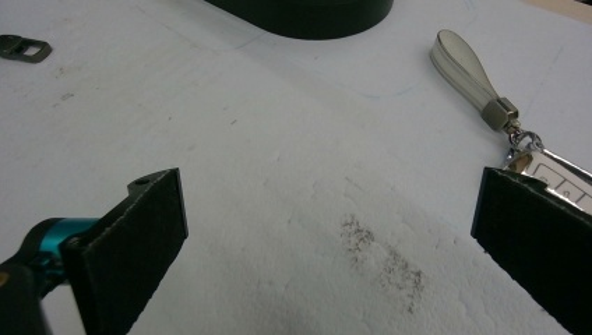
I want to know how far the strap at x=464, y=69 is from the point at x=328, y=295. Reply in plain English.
The strap at x=464, y=69 and the point at x=328, y=295 sit about 17.4 cm from each other.
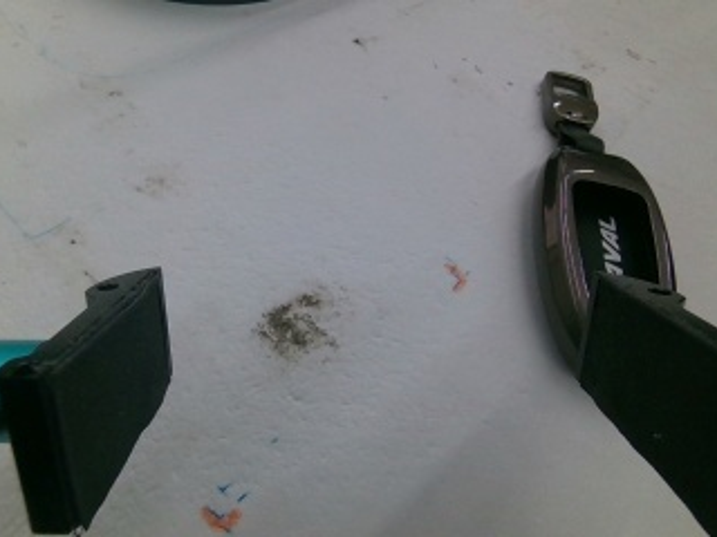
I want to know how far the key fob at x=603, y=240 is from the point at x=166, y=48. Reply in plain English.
The key fob at x=603, y=240 and the point at x=166, y=48 sit about 19.7 cm from each other.
